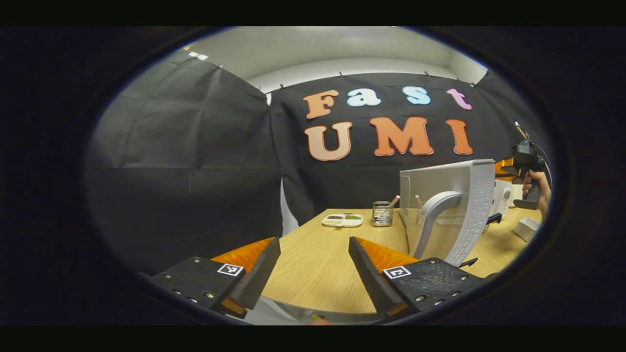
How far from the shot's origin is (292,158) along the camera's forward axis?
117.8 cm

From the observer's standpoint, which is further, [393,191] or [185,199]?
[393,191]

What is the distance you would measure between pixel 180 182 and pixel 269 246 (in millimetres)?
686

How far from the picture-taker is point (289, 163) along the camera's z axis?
1178mm

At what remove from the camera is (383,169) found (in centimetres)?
89.0

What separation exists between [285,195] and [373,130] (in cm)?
84.7

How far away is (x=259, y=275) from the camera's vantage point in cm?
8.5

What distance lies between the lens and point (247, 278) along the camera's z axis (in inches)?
2.76

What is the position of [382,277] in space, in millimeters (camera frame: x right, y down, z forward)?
(42, 69, 70)

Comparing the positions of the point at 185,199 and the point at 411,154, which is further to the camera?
the point at 411,154

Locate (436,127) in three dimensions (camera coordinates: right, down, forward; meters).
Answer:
(0.754, -0.351, 0.693)

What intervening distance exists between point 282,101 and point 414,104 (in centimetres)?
104.7

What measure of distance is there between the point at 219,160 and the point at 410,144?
1.115 metres

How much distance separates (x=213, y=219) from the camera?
0.654 meters

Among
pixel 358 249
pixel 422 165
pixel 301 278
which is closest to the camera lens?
pixel 358 249

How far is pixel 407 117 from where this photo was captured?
820mm

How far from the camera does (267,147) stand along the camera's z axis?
1.151 m

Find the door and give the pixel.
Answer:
(459, 205)
